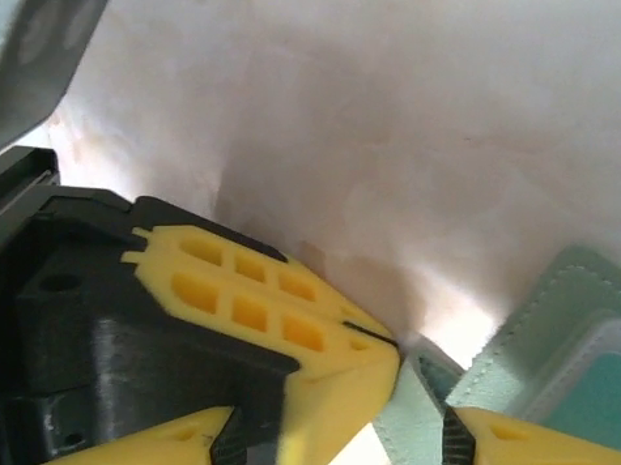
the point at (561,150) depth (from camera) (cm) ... 10
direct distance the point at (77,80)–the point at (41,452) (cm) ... 14
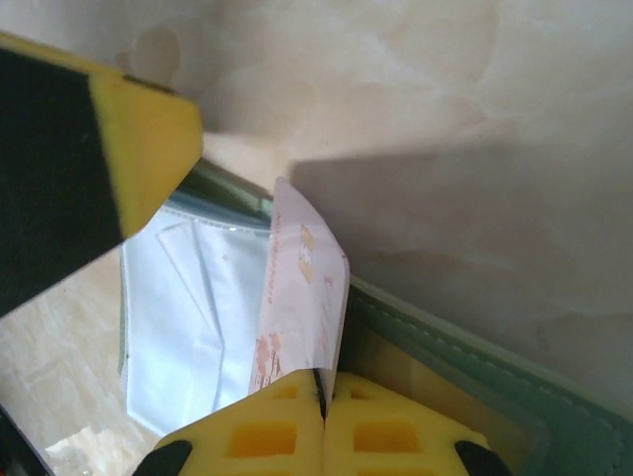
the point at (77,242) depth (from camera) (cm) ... 9
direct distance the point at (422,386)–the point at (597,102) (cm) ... 7
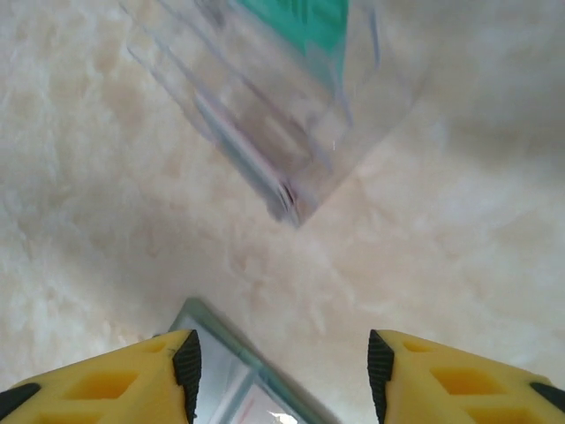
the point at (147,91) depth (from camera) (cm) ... 30
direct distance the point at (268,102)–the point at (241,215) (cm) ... 8
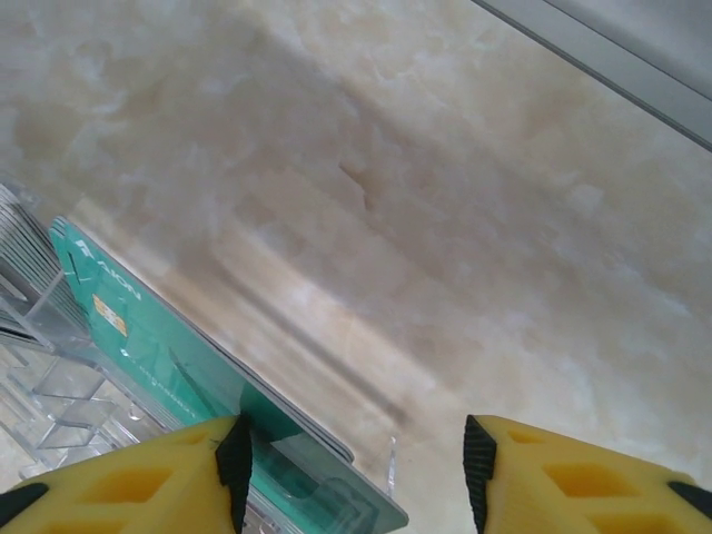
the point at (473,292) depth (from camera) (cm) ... 20
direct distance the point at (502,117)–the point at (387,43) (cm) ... 7
